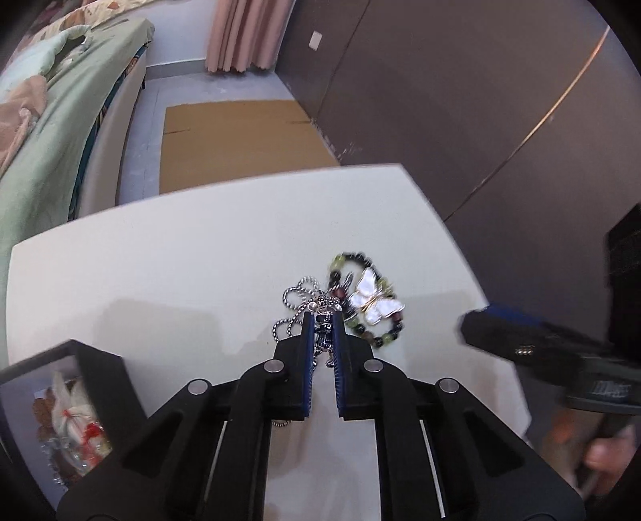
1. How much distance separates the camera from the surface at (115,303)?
4.6 inches
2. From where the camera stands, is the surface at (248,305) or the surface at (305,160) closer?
the surface at (248,305)
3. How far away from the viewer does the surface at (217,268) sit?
6.1 inches
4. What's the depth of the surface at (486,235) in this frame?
20.2 inches
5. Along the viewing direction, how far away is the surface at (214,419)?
2.3 inches
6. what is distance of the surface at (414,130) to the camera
24.3 inches
